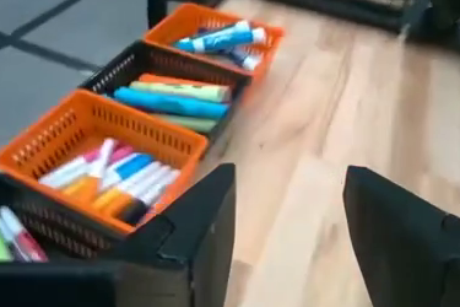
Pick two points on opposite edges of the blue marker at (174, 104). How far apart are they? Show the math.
Physical size ~ 11.8 cm
Opposite edges: (114, 95), (225, 113)
Size in the image = sqrt((225 - 114)**2 + (113 - 95)**2) = 112 px
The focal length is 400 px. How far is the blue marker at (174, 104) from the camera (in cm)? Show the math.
Distance from the camera = focal length * physical size / size in the image = 400 * 11.8 / 112 = 42.1 cm
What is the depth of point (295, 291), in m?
0.330
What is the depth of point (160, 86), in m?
0.452
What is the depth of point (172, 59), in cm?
47.9
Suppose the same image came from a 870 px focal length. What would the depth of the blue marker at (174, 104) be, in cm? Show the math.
Distance from the camera = focal length * physical size / size in the image = 870 * 11.8 / 112 = 91.7 cm
